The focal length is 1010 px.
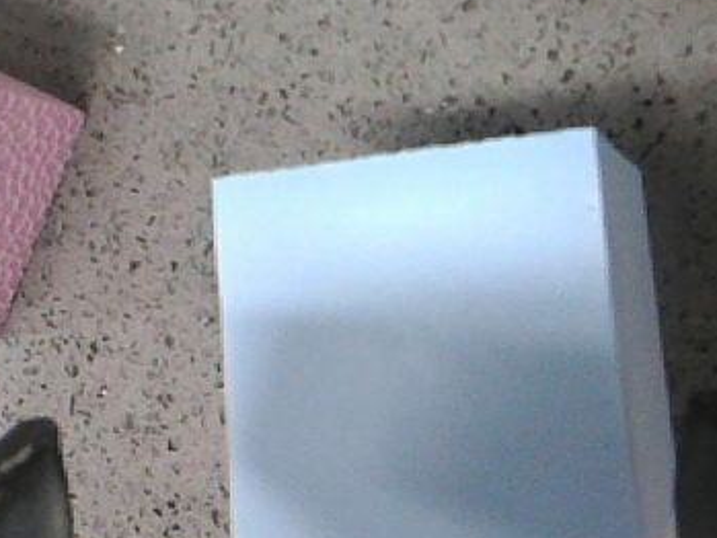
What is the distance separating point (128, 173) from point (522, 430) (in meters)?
0.13

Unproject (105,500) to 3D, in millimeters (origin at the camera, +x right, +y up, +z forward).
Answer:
(-57, -52, 233)

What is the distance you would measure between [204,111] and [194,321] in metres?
0.05

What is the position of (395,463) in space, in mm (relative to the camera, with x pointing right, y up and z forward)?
(5, -27, 142)

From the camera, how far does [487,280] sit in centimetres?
13.8

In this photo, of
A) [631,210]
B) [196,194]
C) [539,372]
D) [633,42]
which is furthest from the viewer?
[196,194]

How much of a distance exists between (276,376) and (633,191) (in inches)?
2.75

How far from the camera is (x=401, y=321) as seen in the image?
0.468 feet

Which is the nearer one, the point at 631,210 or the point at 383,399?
the point at 383,399

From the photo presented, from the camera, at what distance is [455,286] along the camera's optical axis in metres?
0.14

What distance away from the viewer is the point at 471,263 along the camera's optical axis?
0.456 feet

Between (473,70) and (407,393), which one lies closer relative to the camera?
(407,393)

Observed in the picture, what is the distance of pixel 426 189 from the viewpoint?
0.14 metres

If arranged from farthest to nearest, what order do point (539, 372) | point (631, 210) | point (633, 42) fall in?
1. point (633, 42)
2. point (631, 210)
3. point (539, 372)

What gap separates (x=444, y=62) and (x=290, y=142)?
0.124ft

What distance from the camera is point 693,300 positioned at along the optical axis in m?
0.19

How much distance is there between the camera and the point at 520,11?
0.657 feet

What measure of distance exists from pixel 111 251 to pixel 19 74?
0.167 feet

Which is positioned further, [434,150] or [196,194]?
[196,194]

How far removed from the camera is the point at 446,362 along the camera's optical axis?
0.14 meters

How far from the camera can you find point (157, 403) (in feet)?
0.75

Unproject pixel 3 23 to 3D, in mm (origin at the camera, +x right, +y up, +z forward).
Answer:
(-87, 60, 246)

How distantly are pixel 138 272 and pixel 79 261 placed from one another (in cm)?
1.6
